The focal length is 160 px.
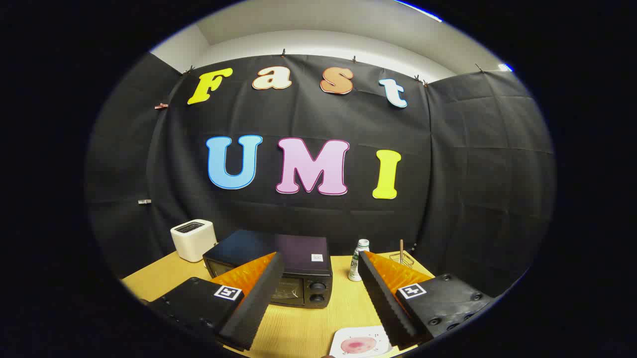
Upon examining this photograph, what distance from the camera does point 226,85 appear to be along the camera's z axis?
696 millimetres

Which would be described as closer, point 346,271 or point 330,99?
point 346,271

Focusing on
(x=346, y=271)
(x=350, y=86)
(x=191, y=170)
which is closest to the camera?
(x=346, y=271)

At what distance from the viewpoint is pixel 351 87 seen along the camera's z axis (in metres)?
0.83

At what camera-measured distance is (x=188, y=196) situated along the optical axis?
69.6cm

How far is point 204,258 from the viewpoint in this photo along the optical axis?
0.933ft

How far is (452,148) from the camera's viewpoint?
751mm

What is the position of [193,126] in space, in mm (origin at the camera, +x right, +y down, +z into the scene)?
(-775, -410, 684)

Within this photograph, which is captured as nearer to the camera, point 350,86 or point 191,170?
point 191,170

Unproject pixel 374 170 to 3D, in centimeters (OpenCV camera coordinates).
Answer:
(28.8, -9.3, 86.5)

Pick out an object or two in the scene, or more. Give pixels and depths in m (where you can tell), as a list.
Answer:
- wooden stick [401, 254]: 0.525 m
- green label [354, 268]
- white square plate [359, 342]
- white pop-up toaster [193, 239]: 0.442 m
- black toaster oven [293, 268]: 0.316 m
- wooden table [343, 308]

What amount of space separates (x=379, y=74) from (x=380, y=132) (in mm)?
565

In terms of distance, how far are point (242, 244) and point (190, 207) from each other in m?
0.61

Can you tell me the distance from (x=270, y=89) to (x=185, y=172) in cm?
73.8

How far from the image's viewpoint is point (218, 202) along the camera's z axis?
742mm

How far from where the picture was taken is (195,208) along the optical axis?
0.71m

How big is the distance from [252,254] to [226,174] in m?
0.57

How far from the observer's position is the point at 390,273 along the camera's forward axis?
92 millimetres
